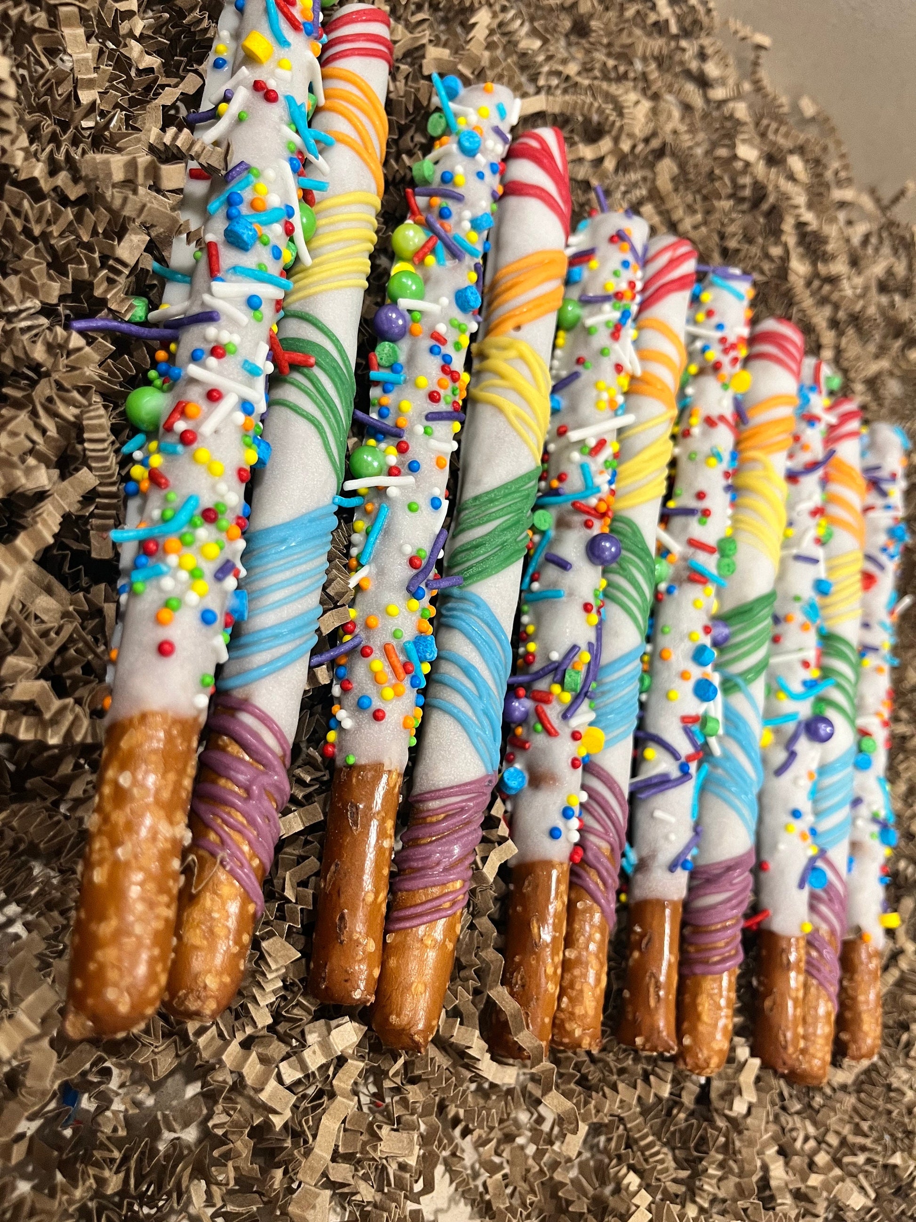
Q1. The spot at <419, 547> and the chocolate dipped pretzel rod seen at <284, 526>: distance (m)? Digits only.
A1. 0.028

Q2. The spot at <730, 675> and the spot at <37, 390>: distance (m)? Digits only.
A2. 0.158

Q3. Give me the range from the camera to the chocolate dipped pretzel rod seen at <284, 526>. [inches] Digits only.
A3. 8.4

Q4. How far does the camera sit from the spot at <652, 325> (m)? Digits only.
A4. 0.266

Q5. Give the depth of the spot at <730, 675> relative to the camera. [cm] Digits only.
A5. 26.7

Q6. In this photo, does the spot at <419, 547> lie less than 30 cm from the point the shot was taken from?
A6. Yep

